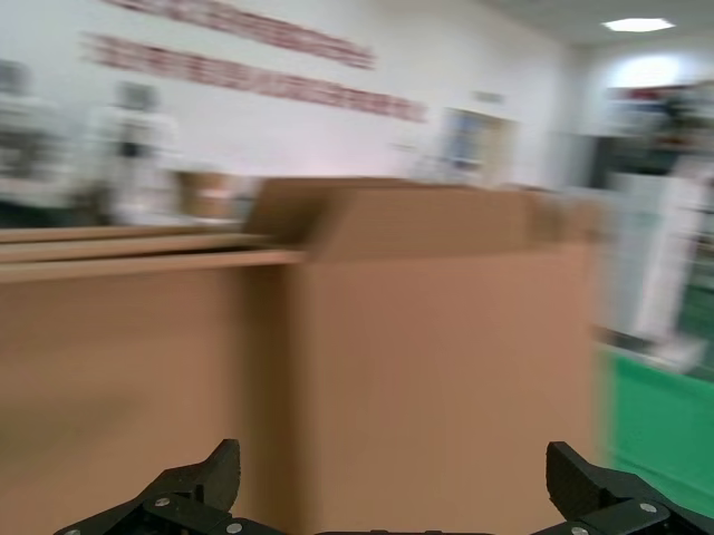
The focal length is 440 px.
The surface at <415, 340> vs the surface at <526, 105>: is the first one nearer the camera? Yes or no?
Yes
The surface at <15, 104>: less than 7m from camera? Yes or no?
Yes
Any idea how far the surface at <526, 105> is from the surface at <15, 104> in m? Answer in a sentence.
The segment joining the surface at <526, 105> and the surface at <15, 104> has a length of 5.95m.
